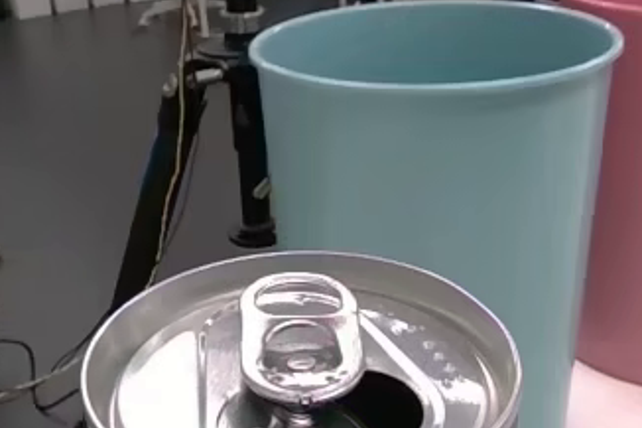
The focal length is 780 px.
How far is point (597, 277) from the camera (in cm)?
45.3
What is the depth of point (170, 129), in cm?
77.5
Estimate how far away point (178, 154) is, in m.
0.772
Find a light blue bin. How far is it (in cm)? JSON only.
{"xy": [487, 150], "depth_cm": 28.9}
